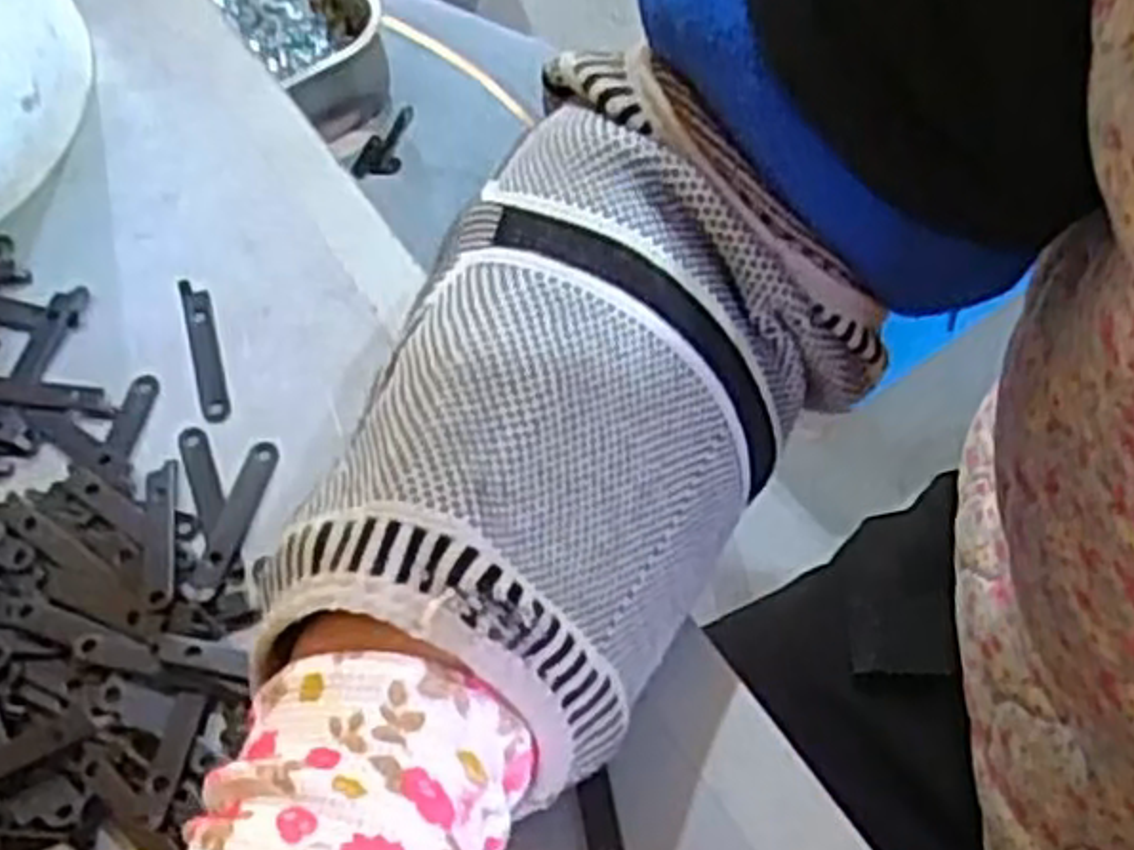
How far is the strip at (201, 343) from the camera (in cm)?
39.1
